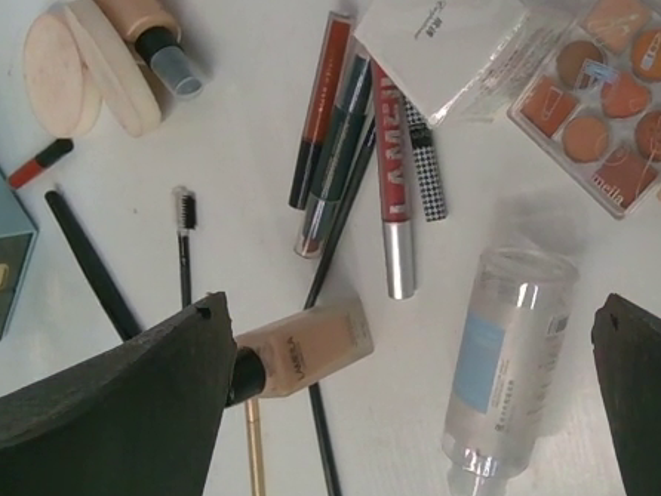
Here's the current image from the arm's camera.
Shifting the gripper to the camera's left: is that moving closer to the palette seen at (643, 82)?
no

After the wrist spins the camera half a turn around its viewing axis, where would the tan foundation bottle seen at (307, 345) be relative to the palette: left or right?
right

If objects in the photo were listed from top to bottom, which of the palette or the tan foundation bottle seen at (307, 345) would come later?
the tan foundation bottle

